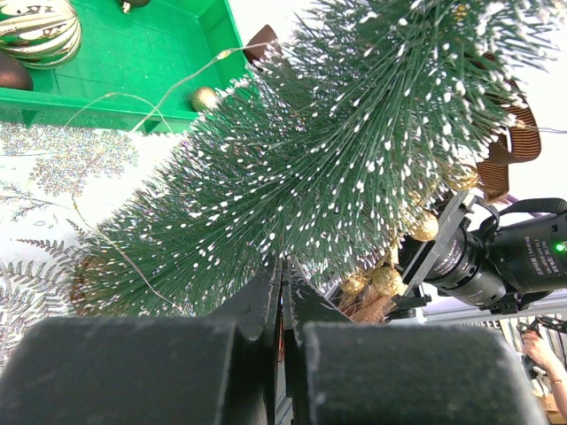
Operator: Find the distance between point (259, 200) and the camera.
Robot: It's roughly 16.0 centimeters from the lens.
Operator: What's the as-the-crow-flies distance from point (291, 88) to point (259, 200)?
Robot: Looks like 5.1 centimeters.
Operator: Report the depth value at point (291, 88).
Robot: It's roughly 14.2 centimeters from the lens.
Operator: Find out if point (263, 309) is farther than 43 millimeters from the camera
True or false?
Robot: true
